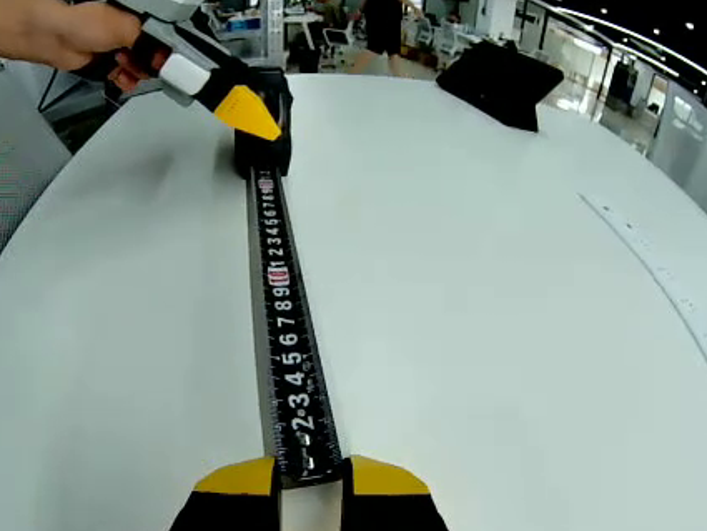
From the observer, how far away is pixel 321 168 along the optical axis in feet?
0.90

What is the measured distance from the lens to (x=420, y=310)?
0.17 meters

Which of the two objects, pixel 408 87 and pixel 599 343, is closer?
pixel 599 343

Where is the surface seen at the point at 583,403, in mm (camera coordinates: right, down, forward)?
(120, 67, 143)

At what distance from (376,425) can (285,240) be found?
11.3 centimetres

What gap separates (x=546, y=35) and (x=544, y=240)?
5955 mm

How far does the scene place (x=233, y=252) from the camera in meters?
0.19

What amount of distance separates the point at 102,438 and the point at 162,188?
19.0cm

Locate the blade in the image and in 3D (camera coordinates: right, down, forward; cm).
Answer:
(283, 343), at (-2.9, 3.3, 14.2)

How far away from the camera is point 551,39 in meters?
3.98

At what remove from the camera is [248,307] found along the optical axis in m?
0.16

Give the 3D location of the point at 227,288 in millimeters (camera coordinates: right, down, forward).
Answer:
(-64, 12, 170)

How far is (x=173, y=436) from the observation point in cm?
11.1

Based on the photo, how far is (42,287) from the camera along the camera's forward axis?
150mm

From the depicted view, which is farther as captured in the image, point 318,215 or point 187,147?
point 187,147

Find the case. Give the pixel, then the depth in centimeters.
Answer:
(262,148), 25.9 centimeters

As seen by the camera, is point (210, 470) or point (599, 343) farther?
point (599, 343)

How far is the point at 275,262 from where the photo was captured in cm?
18.0

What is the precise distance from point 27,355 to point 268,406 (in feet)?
0.44
